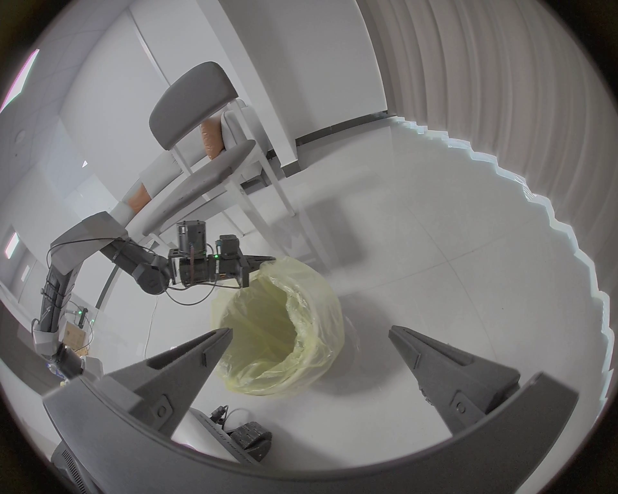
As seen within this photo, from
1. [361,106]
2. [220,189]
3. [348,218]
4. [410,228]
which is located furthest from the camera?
[361,106]

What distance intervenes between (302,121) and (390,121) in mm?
941

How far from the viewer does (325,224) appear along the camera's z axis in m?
0.742

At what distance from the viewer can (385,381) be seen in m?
0.318

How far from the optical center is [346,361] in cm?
38.4

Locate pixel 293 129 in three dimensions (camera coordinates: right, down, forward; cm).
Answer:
(-16.0, -125.7, 155.3)

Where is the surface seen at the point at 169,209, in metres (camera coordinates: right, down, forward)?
(-0.354, -0.096, 0.342)

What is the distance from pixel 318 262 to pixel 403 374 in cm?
44.7

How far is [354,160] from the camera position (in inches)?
41.08

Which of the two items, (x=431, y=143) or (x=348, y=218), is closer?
(x=348, y=218)

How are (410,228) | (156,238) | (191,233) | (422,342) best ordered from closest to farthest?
(422,342) → (191,233) → (156,238) → (410,228)

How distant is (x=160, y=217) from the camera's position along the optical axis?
353 mm

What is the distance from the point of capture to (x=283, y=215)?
909 mm

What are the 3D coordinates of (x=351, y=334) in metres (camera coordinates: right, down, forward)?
(0.119, 0.244, 0.427)

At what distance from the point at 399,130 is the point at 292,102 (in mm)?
1064

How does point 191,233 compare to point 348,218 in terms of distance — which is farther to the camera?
point 348,218

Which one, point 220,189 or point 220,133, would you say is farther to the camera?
point 220,133

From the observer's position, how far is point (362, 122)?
1.525 m

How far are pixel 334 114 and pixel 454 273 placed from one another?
1.819 metres

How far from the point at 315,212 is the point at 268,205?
39.4 cm

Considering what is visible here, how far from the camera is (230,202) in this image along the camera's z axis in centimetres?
38.2

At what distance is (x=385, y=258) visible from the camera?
0.531 metres

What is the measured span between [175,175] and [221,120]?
1031mm
